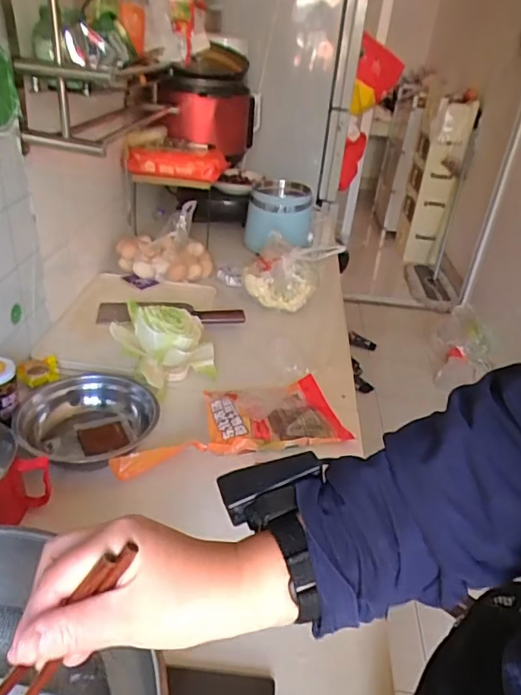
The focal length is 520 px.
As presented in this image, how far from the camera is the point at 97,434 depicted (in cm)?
77.0

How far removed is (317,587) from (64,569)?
0.472 ft

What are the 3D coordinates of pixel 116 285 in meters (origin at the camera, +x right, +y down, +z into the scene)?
(-0.322, -0.138, 1.164)

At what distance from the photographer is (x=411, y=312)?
251.3 cm

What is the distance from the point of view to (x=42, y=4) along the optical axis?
68.7cm

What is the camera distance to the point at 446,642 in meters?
0.43

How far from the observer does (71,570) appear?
28.9 centimetres

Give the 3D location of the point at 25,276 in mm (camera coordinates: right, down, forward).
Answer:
(-391, -118, 865)

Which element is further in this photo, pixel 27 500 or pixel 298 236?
pixel 298 236

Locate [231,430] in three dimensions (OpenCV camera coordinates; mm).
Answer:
(-43, 121, 764)

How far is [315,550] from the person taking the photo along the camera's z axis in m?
0.30

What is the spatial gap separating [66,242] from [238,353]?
538mm

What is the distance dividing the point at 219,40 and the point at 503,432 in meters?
1.32

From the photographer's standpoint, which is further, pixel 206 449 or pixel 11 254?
pixel 11 254

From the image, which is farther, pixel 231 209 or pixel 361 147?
pixel 361 147

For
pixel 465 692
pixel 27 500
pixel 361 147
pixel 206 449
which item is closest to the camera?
pixel 465 692

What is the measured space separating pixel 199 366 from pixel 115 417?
6.77 inches

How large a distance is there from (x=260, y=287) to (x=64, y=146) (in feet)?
1.52

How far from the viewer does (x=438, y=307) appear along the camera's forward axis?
8.381ft

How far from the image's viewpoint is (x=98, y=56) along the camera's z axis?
0.74m

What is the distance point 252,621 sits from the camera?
299 millimetres

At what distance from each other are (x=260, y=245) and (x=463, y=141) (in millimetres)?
1684

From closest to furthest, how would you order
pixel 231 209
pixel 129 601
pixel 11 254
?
pixel 129 601
pixel 11 254
pixel 231 209
